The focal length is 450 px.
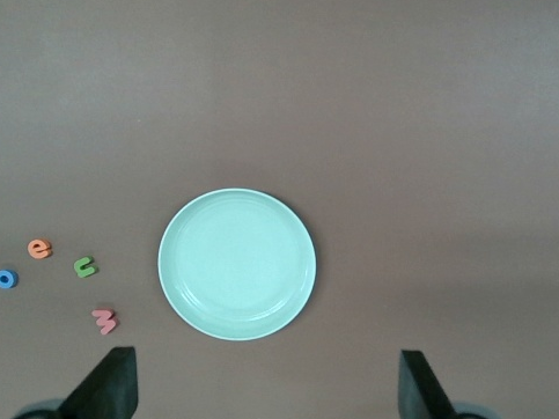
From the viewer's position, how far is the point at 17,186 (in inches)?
23.42

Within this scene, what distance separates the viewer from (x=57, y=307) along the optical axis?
2.035ft

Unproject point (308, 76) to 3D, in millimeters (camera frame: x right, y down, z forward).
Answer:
(36, -164, 548)

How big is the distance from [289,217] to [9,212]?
369 millimetres

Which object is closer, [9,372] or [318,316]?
[318,316]

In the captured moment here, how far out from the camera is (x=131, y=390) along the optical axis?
0.151 meters

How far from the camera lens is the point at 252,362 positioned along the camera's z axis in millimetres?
617

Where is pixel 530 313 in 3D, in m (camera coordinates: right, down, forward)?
(0.335, 0.138, 0.581)

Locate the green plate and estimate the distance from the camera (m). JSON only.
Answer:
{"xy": [235, 264], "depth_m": 0.590}

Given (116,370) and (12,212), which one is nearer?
(116,370)

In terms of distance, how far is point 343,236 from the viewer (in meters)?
0.580

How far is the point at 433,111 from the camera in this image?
546mm

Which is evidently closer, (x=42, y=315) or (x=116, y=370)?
(x=116, y=370)

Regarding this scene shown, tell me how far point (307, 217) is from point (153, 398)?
33.4 centimetres

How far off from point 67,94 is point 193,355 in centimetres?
37.9

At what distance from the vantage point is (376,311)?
594 mm

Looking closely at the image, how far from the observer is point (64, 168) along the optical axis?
0.587 m

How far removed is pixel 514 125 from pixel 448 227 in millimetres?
152
